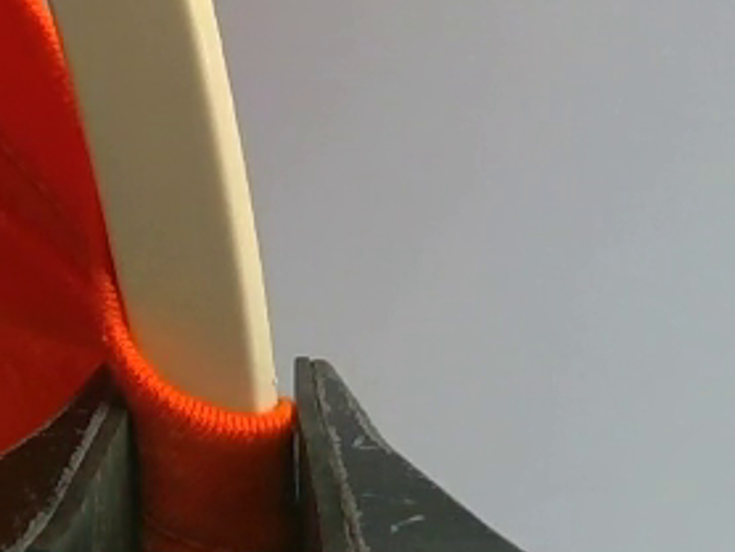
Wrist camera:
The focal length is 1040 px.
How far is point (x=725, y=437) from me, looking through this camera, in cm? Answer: 63.6 cm
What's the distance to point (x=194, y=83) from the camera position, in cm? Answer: 11.0 cm
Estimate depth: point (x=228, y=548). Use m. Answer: 0.127 m
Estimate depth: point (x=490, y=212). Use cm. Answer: 54.9 cm
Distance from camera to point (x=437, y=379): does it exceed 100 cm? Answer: No
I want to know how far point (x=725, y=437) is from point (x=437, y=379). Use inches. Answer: 7.2 in
